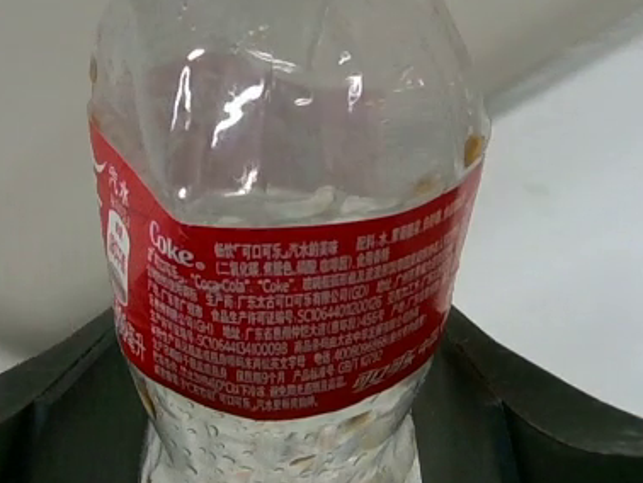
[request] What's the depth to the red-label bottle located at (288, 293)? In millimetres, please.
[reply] About 90 mm
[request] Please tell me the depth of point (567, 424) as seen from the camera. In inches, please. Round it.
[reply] About 3 in
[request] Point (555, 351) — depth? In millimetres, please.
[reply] About 545 mm
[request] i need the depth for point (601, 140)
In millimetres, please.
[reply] About 615 mm
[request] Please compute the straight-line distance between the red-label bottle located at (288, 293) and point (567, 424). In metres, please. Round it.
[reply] About 0.04 m
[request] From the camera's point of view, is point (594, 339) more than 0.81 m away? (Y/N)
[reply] N
